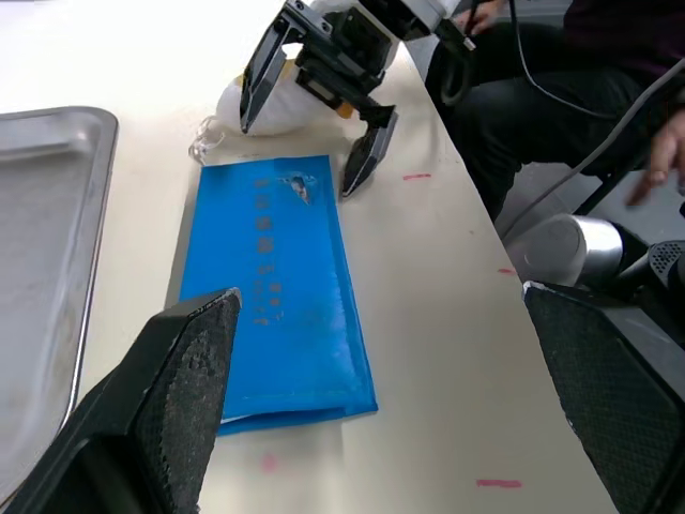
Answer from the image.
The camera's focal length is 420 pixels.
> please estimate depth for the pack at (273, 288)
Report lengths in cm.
20.3 centimeters
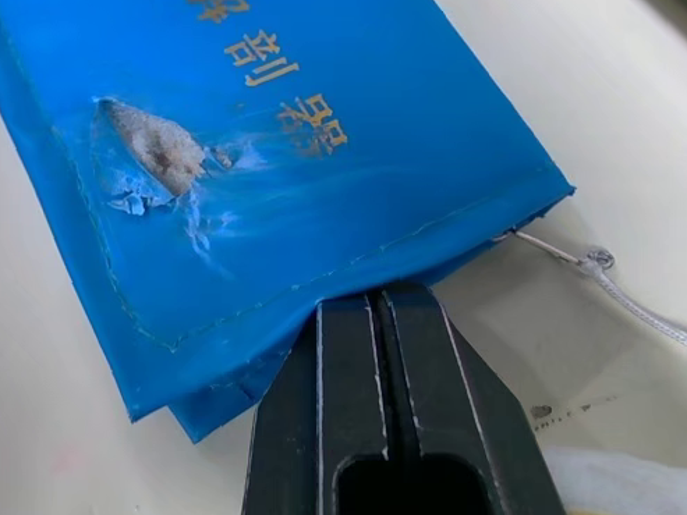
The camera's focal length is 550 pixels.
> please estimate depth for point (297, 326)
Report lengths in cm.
8.8 centimeters
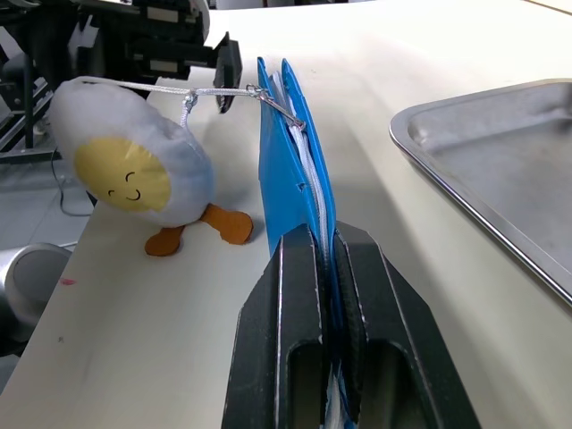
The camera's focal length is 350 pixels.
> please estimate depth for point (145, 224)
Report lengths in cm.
21.1 centimeters
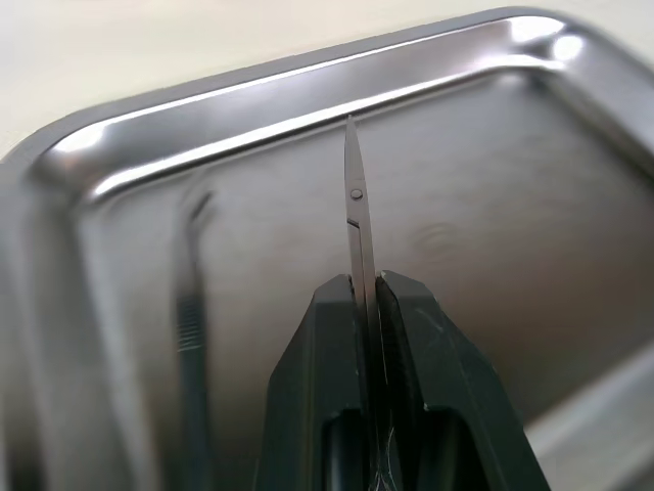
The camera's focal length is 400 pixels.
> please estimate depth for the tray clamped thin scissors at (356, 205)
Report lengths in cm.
9.9 centimeters
